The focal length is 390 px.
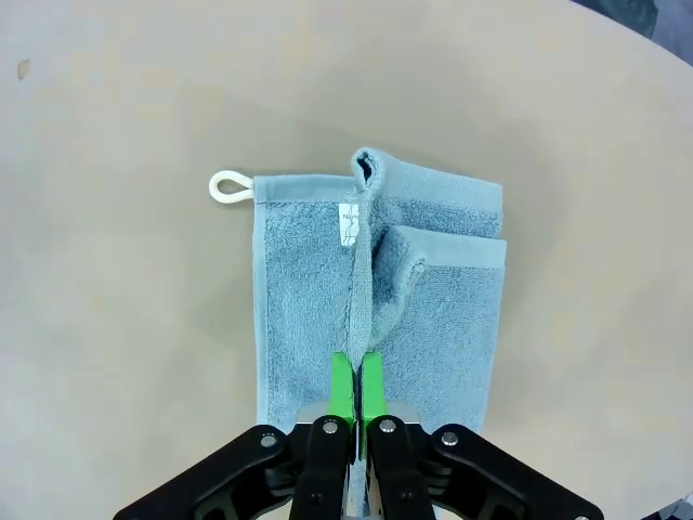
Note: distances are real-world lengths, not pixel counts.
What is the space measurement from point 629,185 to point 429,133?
0.194 metres

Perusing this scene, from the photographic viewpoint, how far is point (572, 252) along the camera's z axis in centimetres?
28.1

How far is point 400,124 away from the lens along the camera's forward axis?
254mm

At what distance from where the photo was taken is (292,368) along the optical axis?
0.849 feet

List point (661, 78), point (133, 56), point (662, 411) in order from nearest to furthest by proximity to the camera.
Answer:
point (133, 56) → point (661, 78) → point (662, 411)

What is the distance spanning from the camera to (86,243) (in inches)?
9.64

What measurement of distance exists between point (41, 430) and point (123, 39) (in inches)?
13.59

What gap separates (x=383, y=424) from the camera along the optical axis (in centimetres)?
10.2

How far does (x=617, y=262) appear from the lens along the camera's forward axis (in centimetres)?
28.8

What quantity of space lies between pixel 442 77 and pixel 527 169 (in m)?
0.093

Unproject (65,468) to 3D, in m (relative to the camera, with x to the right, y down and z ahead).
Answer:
(-0.271, 0.192, 0.269)

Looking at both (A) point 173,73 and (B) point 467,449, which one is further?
(A) point 173,73

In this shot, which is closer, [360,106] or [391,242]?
[391,242]

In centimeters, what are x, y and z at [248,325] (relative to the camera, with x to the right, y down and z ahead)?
(-6.9, 4.0, 26.5)

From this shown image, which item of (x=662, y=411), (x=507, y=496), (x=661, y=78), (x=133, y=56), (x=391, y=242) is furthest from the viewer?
(x=662, y=411)

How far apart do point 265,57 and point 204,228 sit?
0.408 ft

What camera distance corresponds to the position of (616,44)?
0.851 feet

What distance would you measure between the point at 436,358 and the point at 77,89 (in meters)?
0.326

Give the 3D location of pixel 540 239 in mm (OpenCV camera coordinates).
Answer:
(147, -21, 277)

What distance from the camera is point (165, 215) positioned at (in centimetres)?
24.9

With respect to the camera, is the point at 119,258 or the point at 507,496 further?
the point at 119,258

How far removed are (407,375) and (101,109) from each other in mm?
282

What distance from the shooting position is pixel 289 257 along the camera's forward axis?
0.826 ft
